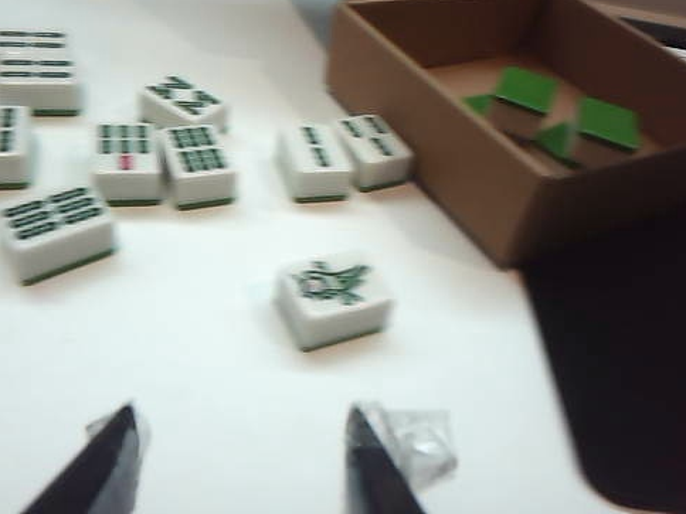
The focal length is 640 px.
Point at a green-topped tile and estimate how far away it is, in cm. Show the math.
Position in the image: (529, 89)
Endpoints: (499, 80), (553, 98)
Size in pixels = √((553 − 499)² + (98 − 80)²) = 57 px
True size ≈ 3.3 cm
Depth = focal length × true size / size in pixels = 640 × 3.3 / 57 = 37.1 cm
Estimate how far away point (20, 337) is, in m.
0.256
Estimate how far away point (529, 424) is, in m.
0.261
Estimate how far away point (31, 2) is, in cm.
47.5
